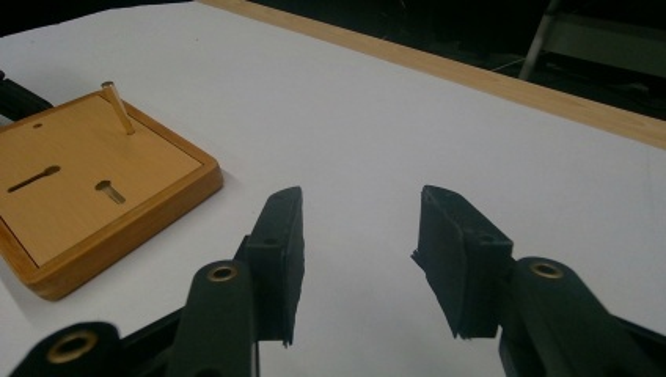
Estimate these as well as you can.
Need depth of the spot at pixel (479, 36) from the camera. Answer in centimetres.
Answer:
173.3cm
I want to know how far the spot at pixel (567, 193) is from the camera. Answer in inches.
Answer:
9.6in
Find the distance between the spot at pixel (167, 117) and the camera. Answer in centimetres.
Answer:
31.1cm
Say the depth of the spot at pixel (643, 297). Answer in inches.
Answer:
7.4in
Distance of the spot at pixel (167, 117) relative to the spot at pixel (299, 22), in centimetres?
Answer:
26.6cm
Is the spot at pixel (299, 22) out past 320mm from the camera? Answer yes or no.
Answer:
yes
